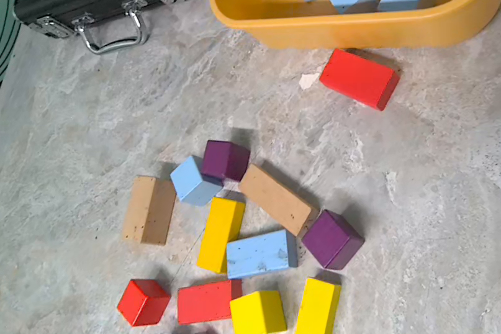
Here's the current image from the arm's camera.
Q1. If this image were projected onto a thin translucent screen, which side of the yellow bar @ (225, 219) would the purple cube @ (332, 240) seem to be on, left or right, to someone standing beside the projector?
A1. Right.

Q2. If the purple cube @ (332, 240) were stacked directly on top of the yellow bar, which way would the purple cube @ (332, 240) have to shift sideways in the image: left or right?
A2. Left.

